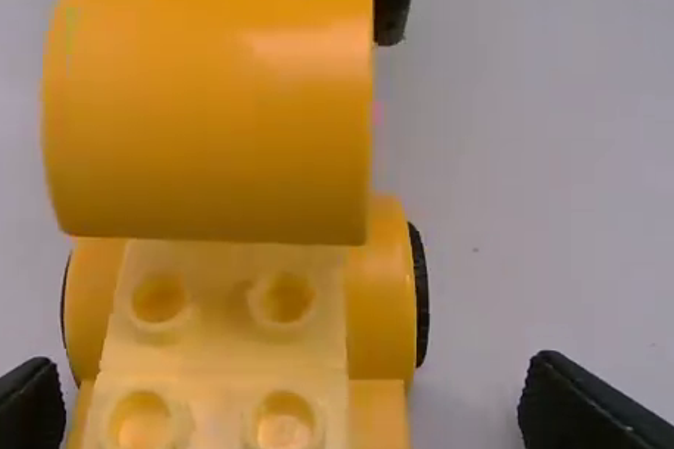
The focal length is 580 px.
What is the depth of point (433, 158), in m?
0.15
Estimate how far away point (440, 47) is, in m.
0.18
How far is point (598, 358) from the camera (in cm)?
11.1
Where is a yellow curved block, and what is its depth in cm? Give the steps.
Pixel: (208, 69)
Edges: (47, 45), (369, 55)
Apparent size = √((369 - 47)² + (55 - 45)²) = 322 px
Real size ≈ 3.1 cm
Depth = focal length · real size / apparent size = 580 · 3.1 / 322 = 5.6 cm
